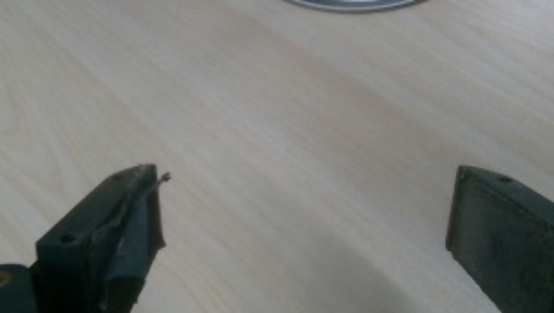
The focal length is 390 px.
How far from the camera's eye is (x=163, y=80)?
0.198 m

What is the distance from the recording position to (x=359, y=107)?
7.10 inches

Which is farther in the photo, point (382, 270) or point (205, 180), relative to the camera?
point (205, 180)

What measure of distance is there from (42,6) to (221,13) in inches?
4.45

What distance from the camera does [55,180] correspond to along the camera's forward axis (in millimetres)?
176

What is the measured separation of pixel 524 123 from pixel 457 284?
7.8 cm

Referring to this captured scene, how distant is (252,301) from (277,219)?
0.033m

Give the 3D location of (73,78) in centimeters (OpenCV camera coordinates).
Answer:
(-10.7, -4.1, 20.4)

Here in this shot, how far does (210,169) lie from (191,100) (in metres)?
0.040

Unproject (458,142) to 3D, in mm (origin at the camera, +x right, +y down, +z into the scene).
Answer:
(77, -6, 168)

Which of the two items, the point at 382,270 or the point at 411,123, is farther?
the point at 411,123

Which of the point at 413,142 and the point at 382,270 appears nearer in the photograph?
the point at 382,270

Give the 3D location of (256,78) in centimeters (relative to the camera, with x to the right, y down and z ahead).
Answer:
(-1.0, -3.8, 19.3)

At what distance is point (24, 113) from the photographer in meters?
0.196

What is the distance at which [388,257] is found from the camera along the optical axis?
148 millimetres

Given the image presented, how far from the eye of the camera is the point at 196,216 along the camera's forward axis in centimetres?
16.2

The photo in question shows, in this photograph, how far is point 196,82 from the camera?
0.640 ft

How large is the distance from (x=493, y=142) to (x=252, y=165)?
4.02 inches

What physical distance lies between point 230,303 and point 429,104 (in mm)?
120

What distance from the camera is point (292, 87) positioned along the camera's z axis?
0.619 ft

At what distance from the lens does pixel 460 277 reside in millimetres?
143
